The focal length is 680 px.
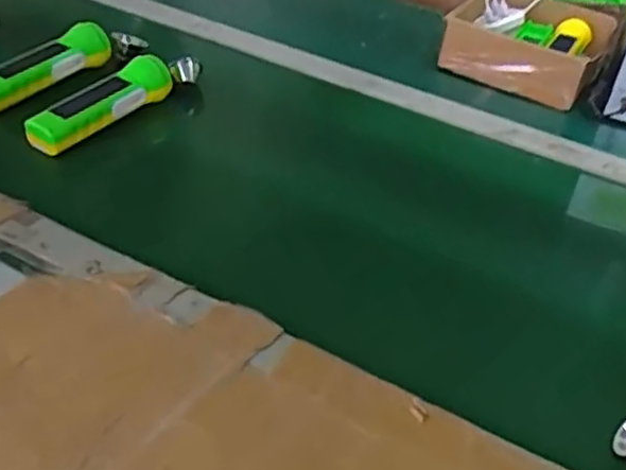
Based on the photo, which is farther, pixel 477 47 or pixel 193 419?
pixel 477 47

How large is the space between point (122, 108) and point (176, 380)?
1.184 feet

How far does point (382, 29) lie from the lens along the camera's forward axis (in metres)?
0.988

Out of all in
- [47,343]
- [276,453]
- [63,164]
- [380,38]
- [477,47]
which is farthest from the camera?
[380,38]

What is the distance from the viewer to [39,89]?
0.753 metres

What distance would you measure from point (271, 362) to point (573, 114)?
1.886ft

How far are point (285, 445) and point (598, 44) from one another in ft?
2.491

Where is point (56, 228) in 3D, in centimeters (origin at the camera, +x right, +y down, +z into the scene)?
(-22.1, -0.6, 60.0)

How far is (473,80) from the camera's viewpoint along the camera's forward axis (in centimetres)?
88.3

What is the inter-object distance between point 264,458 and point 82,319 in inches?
7.09

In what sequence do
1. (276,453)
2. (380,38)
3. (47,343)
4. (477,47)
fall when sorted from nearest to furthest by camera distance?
(276,453)
(47,343)
(477,47)
(380,38)

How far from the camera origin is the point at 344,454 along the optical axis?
1.467 ft

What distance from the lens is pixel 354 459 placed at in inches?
17.53

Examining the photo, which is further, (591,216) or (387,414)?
(591,216)

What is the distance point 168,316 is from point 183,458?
0.120 meters

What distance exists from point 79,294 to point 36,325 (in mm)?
41

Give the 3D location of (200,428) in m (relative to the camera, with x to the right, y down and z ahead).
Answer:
(-0.074, 0.127, 0.458)

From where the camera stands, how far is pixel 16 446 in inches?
17.23

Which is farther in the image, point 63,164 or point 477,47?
point 477,47

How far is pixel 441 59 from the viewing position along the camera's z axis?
0.887m

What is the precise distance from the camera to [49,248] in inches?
22.82

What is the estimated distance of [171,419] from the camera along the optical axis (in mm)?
460

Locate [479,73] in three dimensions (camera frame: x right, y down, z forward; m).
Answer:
(0.219, -0.213, 0.876)
